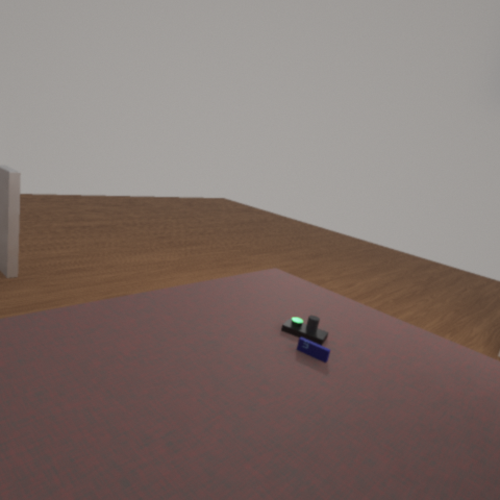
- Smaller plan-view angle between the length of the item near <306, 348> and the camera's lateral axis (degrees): 31
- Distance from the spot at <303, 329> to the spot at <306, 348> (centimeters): 6.7
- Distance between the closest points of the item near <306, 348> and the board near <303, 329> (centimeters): 4.0
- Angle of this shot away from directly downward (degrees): 75
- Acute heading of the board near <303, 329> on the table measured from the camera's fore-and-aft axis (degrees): 68
